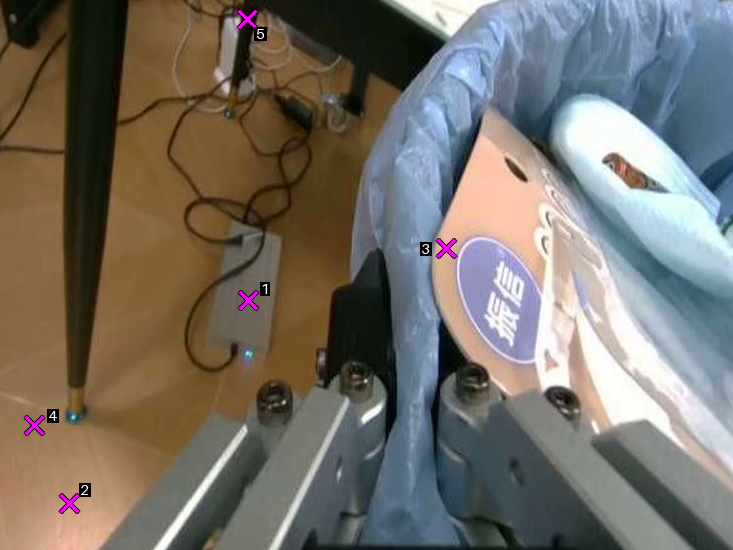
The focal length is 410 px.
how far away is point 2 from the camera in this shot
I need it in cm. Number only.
67.7
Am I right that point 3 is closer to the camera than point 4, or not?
Yes
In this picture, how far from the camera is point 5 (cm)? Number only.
104.5
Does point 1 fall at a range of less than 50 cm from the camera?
No
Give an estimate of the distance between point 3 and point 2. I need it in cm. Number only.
81.6
